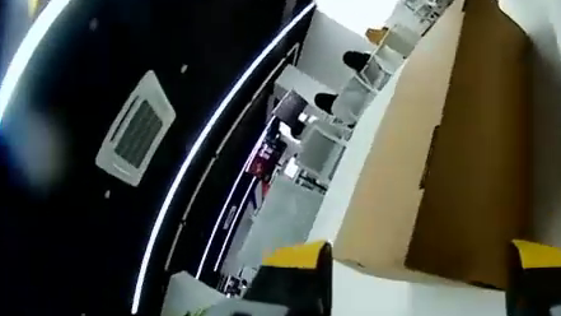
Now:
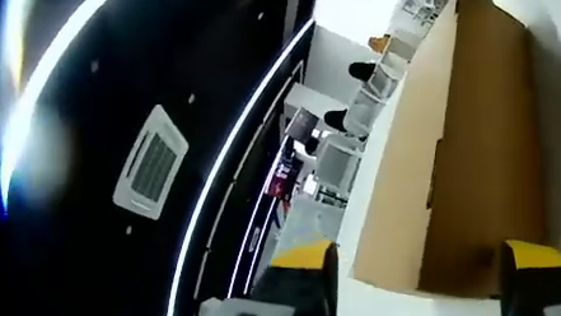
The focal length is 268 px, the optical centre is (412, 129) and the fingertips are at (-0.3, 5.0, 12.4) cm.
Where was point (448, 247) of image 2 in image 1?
[434, 236]
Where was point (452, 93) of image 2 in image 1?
[450, 85]
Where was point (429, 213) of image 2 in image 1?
[420, 196]
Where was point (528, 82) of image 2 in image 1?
[524, 87]
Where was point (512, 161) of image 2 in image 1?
[501, 156]
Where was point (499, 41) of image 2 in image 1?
[500, 44]
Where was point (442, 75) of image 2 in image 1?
[441, 68]
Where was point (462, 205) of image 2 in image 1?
[453, 197]
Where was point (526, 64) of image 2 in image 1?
[524, 70]
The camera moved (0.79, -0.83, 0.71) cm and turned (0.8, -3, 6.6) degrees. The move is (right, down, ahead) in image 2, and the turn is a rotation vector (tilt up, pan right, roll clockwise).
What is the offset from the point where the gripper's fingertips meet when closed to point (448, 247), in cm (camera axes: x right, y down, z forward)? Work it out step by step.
Same point in image 1: (434, 236)
Lens distortion: too large to triangulate
Depth ~ 12.4 cm
Right of the camera ~ 1.8 cm
Down from the camera ~ 5.9 cm
Offset = (right, down, depth) - fingertips = (1.8, 5.9, 12.4) - (-0.3, 5.0, 12.4) = (2.1, 0.9, 0.0) cm
If I closed now, would that point be between the fingertips? maybe
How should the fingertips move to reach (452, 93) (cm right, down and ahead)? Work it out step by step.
Same point in image 1: (450, 85)
Lens distortion: small
Without the rotation = (450, 85) rotated by (-0.8, 3, -6.6) degrees = (459, 84)
Disparity in y = 84 - 93 = -9 px, too small to triangulate
Depth ~ 17.5 cm
Right of the camera = (x - centre x) * depth / focal length = (452 - 412) * 17.5 / 268 = 2.6 cm
Down from the camera = (y - centre y) * depth / focal length = (93 - 129) * 17.5 / 268 = -2.4 cm
Offset = (right, down, depth) - fingertips = (2.6, -2.4, 17.5) - (-0.3, 5.0, 12.4) = (2.9, -7.4, 5.1) cm
If I closed now, would that point be between the fingertips? no
